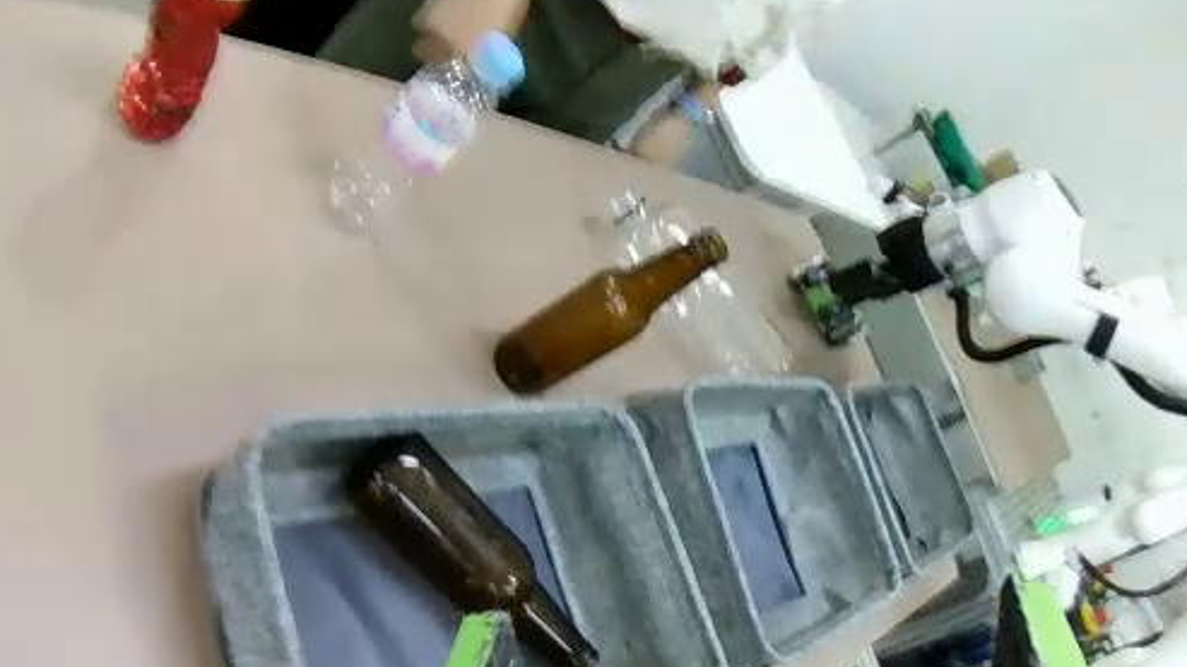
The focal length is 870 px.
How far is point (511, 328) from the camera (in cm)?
66.9
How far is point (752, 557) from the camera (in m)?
0.778
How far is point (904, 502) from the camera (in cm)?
108.7
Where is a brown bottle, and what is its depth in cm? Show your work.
Pixel: (612, 304)
Endpoints: (591, 277), (630, 337)
Size in pixels = √((630 - 591)² + (337 - 277)²) = 72 px
Real size ≈ 4.8 cm
Depth = focal length × real size / size in pixels = 870 × 4.8 / 72 = 58.0 cm
